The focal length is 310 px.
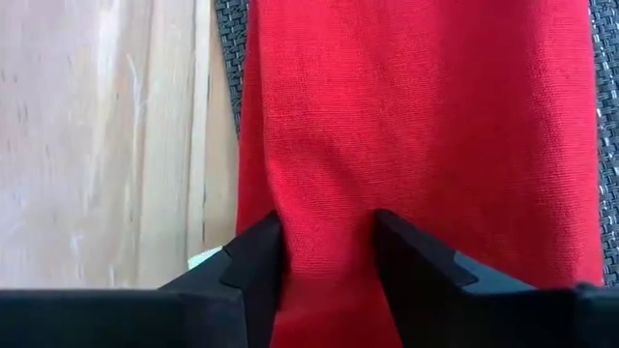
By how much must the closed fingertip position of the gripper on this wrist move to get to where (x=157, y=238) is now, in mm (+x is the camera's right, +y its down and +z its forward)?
(-68, 5, 9)

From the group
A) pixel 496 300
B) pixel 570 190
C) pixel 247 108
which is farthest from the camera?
pixel 247 108

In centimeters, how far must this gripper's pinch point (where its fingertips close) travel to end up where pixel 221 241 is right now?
4.4

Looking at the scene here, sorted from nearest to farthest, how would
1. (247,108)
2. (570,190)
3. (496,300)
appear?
(496,300), (570,190), (247,108)

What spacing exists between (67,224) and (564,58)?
182mm

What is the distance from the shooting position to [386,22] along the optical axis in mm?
107

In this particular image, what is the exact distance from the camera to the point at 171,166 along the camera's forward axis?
12.0 centimetres

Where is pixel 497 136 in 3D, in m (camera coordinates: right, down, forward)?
(0.058, -0.012, 0.097)

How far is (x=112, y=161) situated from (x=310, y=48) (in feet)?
0.287

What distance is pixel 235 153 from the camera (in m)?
0.118

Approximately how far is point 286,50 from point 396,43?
37 millimetres

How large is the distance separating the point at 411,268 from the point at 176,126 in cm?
9.8

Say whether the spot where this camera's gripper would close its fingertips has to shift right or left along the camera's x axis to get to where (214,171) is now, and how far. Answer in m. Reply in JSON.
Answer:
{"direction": "left", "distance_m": 0.046}

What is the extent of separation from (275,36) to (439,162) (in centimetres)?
6.9

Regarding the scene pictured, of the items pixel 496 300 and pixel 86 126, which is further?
pixel 86 126

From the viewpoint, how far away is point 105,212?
0.394ft

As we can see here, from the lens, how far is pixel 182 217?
0.386 ft

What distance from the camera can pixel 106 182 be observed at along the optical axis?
0.398 ft

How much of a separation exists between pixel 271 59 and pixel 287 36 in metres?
0.010

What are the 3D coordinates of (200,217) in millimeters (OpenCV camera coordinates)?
(-41, 16, 117)

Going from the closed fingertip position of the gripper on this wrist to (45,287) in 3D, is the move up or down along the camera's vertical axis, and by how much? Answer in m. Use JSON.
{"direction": "down", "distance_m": 0.025}

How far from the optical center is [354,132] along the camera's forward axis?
101 mm

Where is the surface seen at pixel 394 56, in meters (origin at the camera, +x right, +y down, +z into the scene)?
(0.029, -0.040, 0.106)

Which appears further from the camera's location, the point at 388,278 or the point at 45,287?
the point at 45,287

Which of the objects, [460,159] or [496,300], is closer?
[496,300]

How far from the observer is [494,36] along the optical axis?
0.324 ft

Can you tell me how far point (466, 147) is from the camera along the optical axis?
10.1cm
